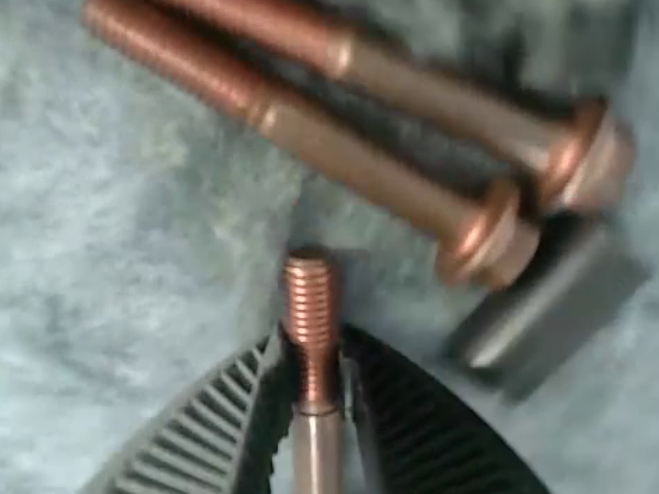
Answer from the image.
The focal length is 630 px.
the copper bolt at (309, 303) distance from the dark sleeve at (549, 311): 4.4cm
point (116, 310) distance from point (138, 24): 5.6cm
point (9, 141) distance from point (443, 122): 7.6cm
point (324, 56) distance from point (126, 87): 3.5cm
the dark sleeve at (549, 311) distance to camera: 11.4cm
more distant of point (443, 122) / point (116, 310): Point (116, 310)
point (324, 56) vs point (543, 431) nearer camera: Point (324, 56)
